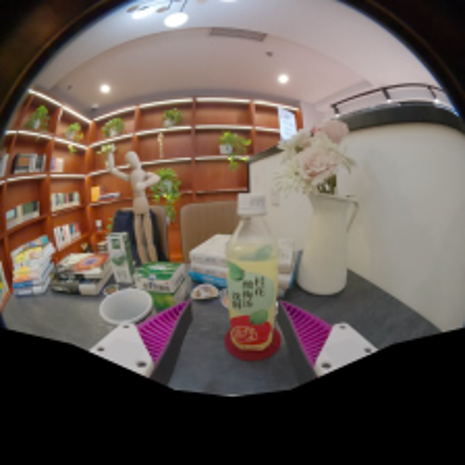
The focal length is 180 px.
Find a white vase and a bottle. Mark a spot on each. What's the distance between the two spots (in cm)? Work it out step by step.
White vase: at (322, 262), depth ≈ 32.6 cm
Bottle: at (250, 250), depth ≈ 16.7 cm
Offset in the image plane ≈ 16.8 cm
Depth offset = 32.6 - 16.7 = 15.9 cm
Distance = √(offset in the image plane² + depth offset²) = √(16.8² + 15.9²) = 23.1 cm
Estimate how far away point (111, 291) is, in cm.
35.2
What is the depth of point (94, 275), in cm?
34.7
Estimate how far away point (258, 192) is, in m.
1.16
